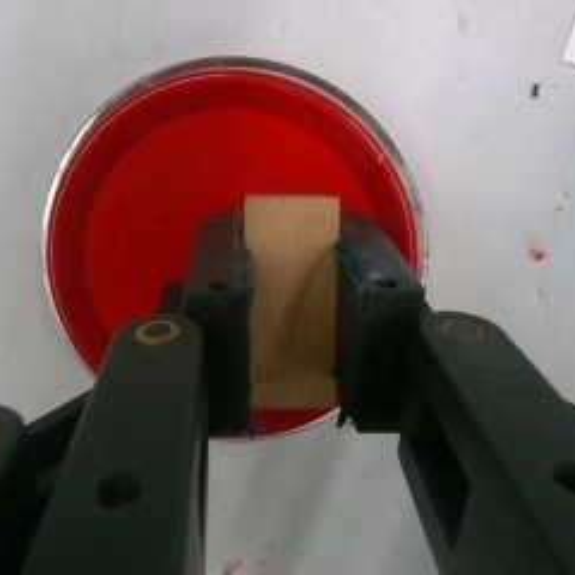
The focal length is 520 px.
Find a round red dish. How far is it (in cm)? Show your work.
Position in the image: (228, 128)
Edges: (46, 249), (385, 137)
Size in the image = sqrt((385 - 46)^2 + (249 - 137)^2) = 357 px
Real size: about 7.1 cm
Distance from the camera = focal length * real size / size in the image = 520 * 7.1 / 357 = 10.3 cm
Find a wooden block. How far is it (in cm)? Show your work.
Position in the image: (293, 221)
Edges: (292, 197), (292, 408)
Size in the image = 408 - 197 = 211 px
Real size: about 3.9 cm
Distance from the camera = focal length * real size / size in the image = 520 * 3.9 / 211 = 9.6 cm
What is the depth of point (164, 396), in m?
0.06
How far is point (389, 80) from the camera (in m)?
0.11
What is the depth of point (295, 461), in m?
0.13
